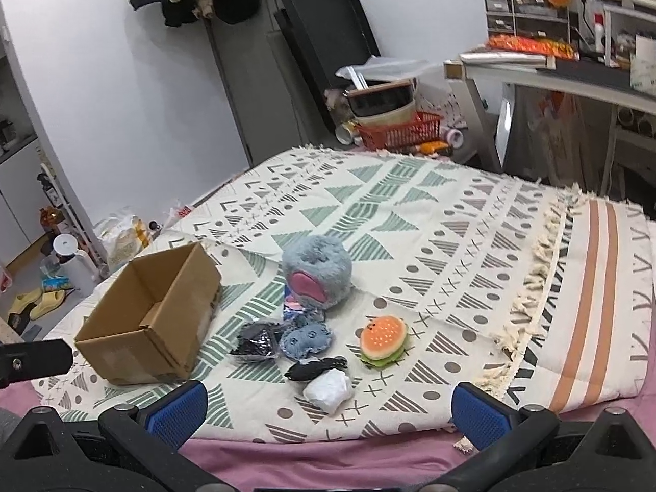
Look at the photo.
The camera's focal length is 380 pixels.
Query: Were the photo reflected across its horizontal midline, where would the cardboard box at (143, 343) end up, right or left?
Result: left
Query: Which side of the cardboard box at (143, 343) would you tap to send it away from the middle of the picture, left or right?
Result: right
